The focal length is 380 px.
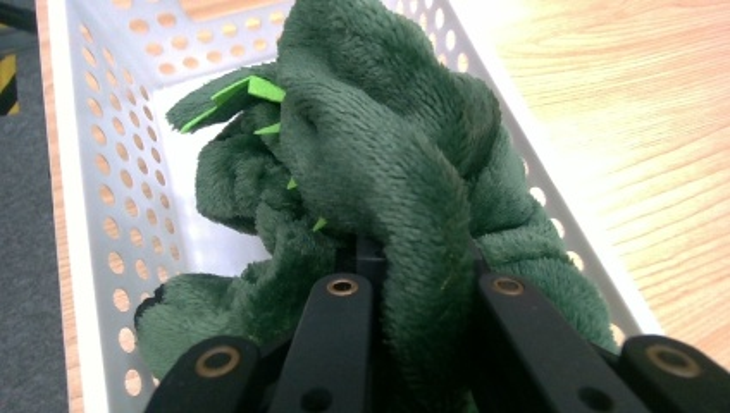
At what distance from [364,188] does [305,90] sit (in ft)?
0.09

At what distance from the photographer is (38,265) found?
790 mm

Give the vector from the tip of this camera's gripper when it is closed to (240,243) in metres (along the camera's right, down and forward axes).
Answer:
(-0.077, 0.012, 0.086)

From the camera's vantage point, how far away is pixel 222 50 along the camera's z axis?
0.22m

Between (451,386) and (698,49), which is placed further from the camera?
(698,49)

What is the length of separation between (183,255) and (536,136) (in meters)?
0.17

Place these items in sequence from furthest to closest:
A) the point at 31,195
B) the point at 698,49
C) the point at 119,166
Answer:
1. the point at 31,195
2. the point at 698,49
3. the point at 119,166

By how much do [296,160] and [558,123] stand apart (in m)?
0.20

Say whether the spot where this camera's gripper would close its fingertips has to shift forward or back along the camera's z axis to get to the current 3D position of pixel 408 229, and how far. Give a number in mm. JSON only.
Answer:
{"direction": "back", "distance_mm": 38}

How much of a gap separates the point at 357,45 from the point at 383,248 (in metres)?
0.04

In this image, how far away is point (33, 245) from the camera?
2.638 ft

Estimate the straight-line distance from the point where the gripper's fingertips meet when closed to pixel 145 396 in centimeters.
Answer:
10.2

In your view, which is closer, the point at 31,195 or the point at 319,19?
the point at 319,19

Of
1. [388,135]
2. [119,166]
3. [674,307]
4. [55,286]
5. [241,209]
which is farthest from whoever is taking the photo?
[55,286]

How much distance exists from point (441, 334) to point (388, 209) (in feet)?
0.09

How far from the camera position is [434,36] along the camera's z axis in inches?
7.42

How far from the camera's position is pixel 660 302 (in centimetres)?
19.8

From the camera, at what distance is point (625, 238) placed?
0.21 metres

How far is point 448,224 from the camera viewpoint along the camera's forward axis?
3.02 inches

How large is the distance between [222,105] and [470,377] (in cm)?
10.5

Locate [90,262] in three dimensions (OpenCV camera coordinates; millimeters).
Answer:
(-91, 18, 123)

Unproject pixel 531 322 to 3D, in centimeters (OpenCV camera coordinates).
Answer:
(2.8, 2.0, 6.4)

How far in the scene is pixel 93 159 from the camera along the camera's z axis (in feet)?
0.47

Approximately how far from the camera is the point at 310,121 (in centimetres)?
8.4

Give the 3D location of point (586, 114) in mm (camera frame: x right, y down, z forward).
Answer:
(140, -59, 236)

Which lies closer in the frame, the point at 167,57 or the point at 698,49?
the point at 167,57

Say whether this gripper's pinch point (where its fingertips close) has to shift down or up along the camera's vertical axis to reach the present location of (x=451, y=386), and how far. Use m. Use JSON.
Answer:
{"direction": "down", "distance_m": 0.030}
